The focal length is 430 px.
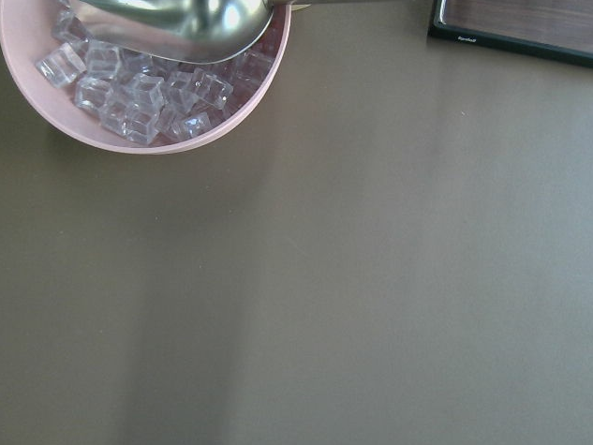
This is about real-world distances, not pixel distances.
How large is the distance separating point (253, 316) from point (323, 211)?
0.357ft

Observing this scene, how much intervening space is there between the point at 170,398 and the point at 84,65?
278mm

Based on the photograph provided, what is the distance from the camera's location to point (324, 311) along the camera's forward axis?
37.2cm

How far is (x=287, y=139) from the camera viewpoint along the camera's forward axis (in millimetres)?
381

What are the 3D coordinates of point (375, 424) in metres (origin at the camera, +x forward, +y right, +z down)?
(0.366, 0.066, 0.171)

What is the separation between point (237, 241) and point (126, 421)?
0.587ft

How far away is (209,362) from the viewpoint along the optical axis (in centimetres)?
37.1

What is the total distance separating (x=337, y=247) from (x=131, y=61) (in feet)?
0.726

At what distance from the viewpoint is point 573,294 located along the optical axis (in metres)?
0.370

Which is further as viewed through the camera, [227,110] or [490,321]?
[490,321]

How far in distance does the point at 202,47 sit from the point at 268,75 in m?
0.049

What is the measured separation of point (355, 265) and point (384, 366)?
8.9 cm

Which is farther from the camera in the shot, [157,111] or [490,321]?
[490,321]

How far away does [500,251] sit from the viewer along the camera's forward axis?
1.224ft

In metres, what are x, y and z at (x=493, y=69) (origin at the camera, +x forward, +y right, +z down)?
(0.382, 0.174, -0.135)

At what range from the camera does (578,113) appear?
0.379 m

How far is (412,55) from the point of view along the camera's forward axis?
0.383 meters

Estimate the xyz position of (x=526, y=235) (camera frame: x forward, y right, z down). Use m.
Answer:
(0.373, 0.199, 0.011)

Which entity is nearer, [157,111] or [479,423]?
[157,111]

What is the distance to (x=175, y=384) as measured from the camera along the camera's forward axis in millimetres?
370

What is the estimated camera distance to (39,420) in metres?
0.370
